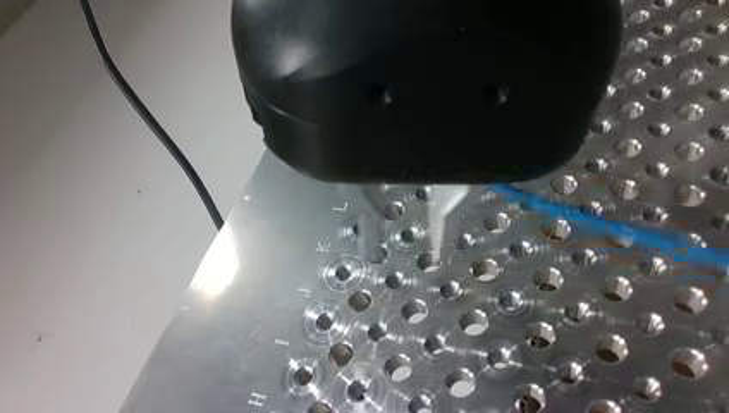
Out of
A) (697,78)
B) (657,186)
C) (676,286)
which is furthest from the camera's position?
(697,78)

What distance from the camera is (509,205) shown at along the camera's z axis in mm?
193

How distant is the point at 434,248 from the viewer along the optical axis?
191 mm

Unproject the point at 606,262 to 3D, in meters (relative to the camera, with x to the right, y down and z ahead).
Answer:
(0.077, 0.013, 0.172)

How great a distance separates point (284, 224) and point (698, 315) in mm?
148

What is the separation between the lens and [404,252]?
0.633 ft

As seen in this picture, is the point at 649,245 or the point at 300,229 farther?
the point at 300,229

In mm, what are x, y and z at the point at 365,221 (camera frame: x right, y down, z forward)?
(-2, -1, 206)

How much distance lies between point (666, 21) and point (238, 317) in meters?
0.219

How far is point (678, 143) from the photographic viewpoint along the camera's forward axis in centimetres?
19.0

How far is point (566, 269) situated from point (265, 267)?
11.0 centimetres

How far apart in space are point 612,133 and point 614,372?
3.68 inches

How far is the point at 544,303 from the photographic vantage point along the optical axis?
16.9 centimetres

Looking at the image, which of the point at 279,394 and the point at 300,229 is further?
the point at 300,229

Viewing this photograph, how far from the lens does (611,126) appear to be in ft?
0.665

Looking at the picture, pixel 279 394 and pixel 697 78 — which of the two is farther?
pixel 697 78

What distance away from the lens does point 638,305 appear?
6.34 inches

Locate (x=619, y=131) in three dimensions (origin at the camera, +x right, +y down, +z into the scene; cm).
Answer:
(9.5, -3.5, 19.9)

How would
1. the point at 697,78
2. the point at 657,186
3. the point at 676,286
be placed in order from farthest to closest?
the point at 697,78 > the point at 657,186 > the point at 676,286

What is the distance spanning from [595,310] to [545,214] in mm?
39

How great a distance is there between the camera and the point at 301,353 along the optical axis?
0.180 metres

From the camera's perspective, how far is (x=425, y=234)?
195mm
